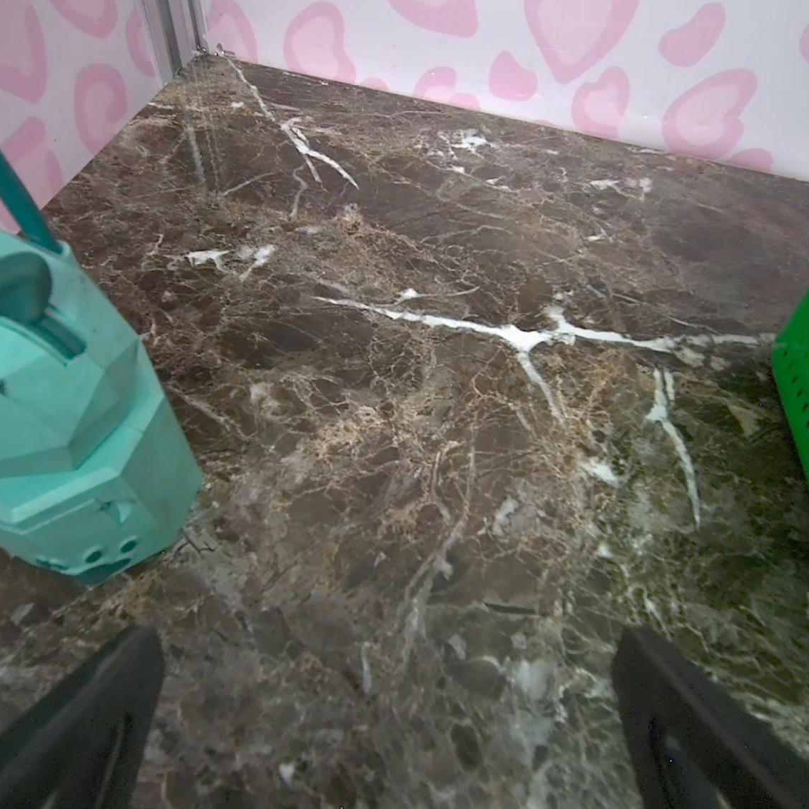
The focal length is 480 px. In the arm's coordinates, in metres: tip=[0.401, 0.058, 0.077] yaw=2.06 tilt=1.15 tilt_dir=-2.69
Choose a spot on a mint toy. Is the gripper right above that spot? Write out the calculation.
Mint toy: at (13, 397)
Going straight down, the gripper lands at: (373, 697)
Offset right in the picture: about -0.078 m
Offset up in the picture: about 0.038 m
Picture right, in the arm's axes = (cos(yaw), sin(yaw)) = (cos(2.06), sin(2.06)) = (-0.470, 0.883)
Picture up, in the arm's axes = (-sin(yaw), cos(yaw)) = (-0.883, -0.470)
Move = offset right * picture right + offset up * picture up = -0.078 * (-0.470, 0.883) + 0.038 * (-0.883, -0.470) = (0.003, -0.087) m
New position = tip + move = (0.401, 0.058) + (0.003, -0.087) = (0.404, -0.029) m
Distance to move = sqrt(0.003^2 + (-0.087)^2) = 0.087 m
Lined up (within 0.02 m)? 0.087 >= 0.02, so no
